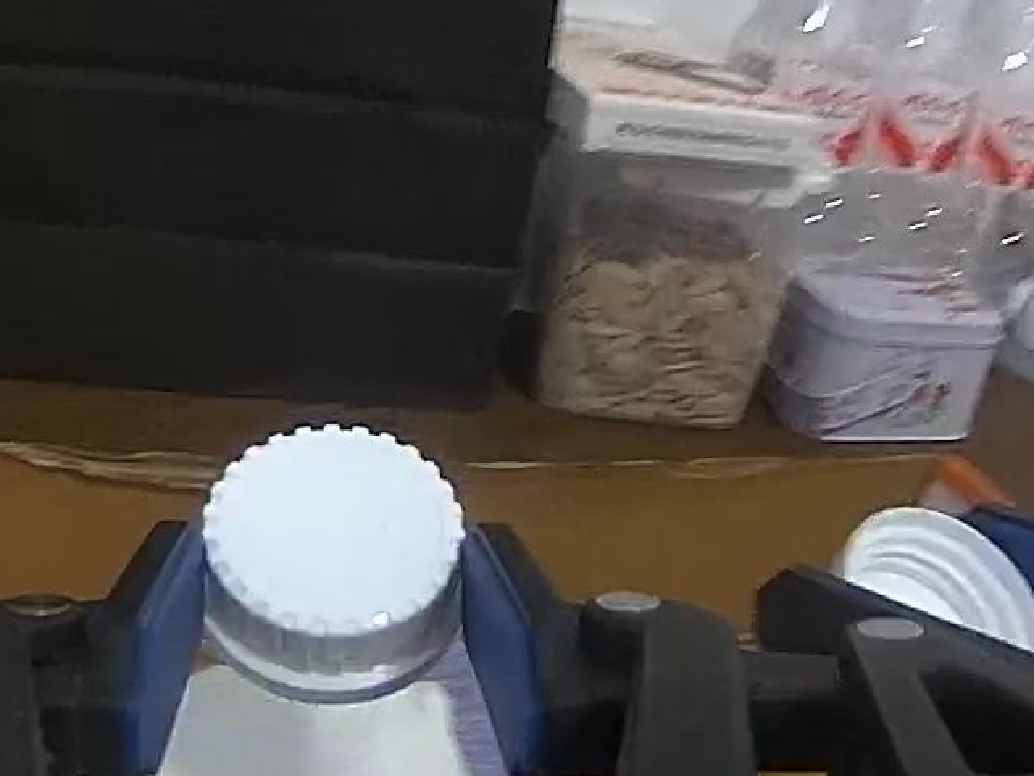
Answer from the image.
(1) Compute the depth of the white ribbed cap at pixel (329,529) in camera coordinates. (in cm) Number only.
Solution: 14.2
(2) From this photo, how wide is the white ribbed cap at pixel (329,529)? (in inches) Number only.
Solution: 1.1
